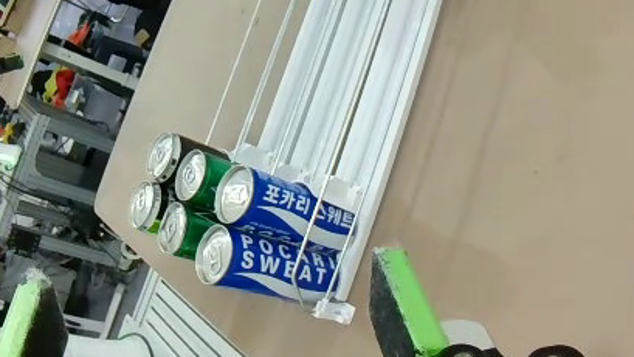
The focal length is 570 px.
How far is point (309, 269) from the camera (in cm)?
49.8
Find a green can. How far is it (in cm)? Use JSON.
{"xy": [200, 173], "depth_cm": 53.0}
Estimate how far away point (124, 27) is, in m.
3.406
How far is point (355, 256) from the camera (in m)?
0.523
